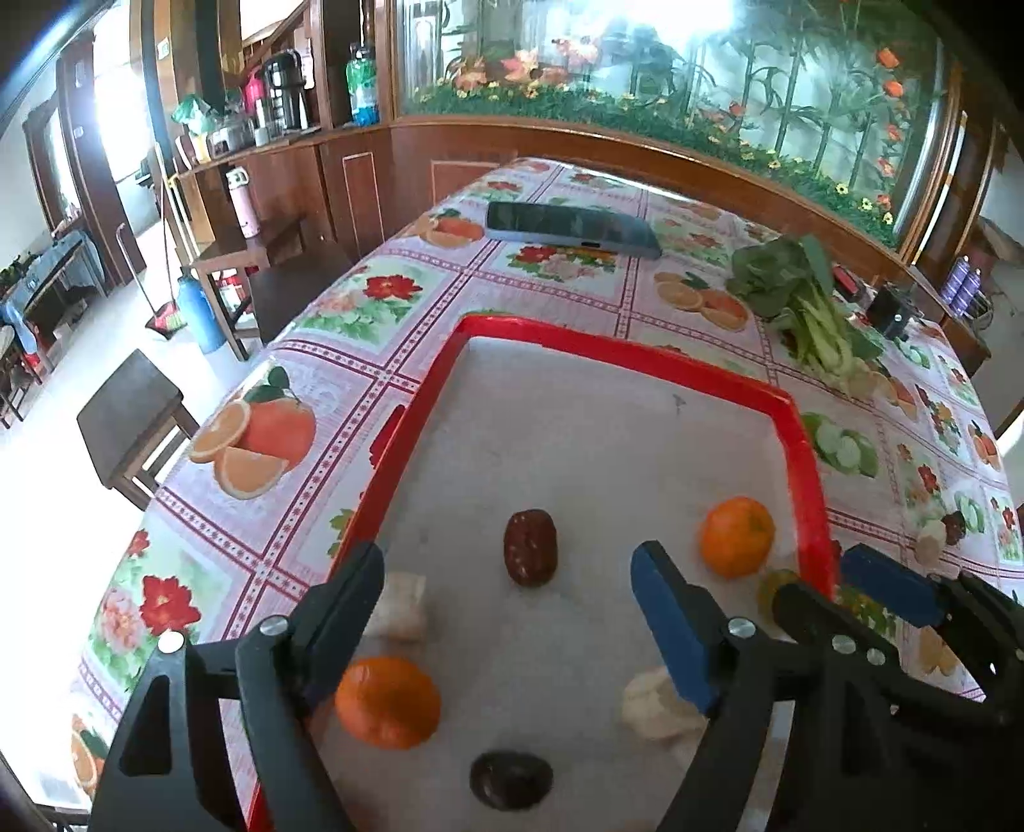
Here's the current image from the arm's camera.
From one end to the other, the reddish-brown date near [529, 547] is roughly 31 mm.
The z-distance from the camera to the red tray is 200 mm.
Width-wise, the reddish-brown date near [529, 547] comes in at 21 mm.
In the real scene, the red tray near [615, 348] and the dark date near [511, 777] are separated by 199 mm, point to point.
